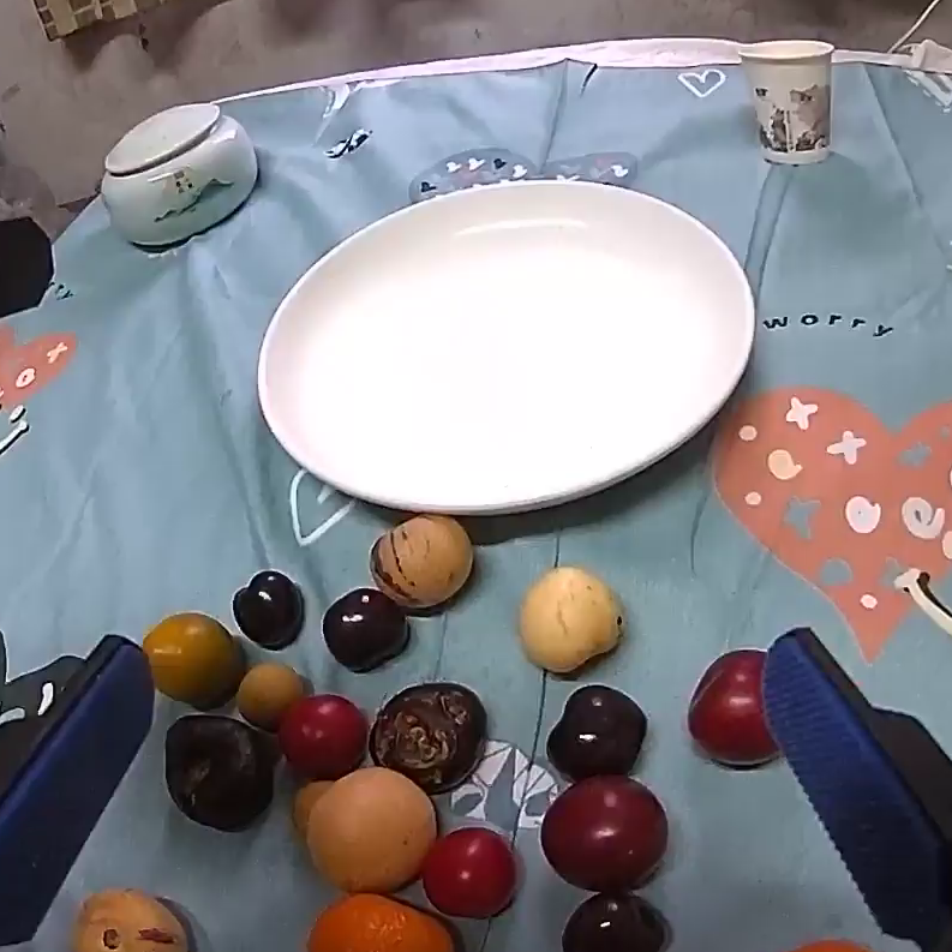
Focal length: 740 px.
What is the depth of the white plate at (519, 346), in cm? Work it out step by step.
True size ≈ 25.0 cm
Edge pixels: (258, 376), (754, 319)
Apparent size = sqrt((754 - 258)^2 + (376 - 319)^2) = 499 px
Distance from the camera = focal length * true size / apparent size = 740 * 25.0 / 499 = 37.1 cm
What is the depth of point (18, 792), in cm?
6.8
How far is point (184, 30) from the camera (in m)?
1.158
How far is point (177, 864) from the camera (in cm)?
23.6
